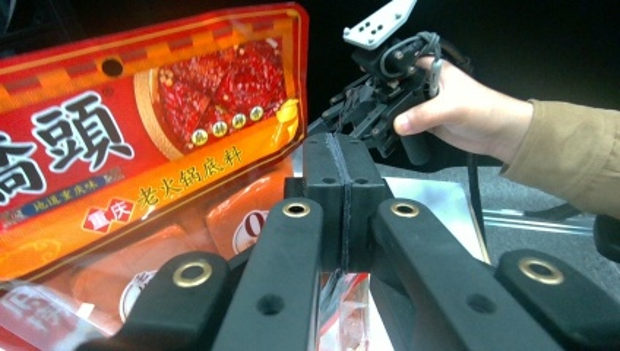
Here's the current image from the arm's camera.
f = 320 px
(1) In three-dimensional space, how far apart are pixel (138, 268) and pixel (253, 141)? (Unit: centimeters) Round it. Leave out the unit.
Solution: 9
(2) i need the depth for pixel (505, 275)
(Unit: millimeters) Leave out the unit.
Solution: 60
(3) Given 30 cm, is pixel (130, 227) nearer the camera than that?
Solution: yes
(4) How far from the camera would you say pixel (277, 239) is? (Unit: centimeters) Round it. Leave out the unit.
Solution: 7
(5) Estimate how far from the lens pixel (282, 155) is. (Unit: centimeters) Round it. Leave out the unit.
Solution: 20
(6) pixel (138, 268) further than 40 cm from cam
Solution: no
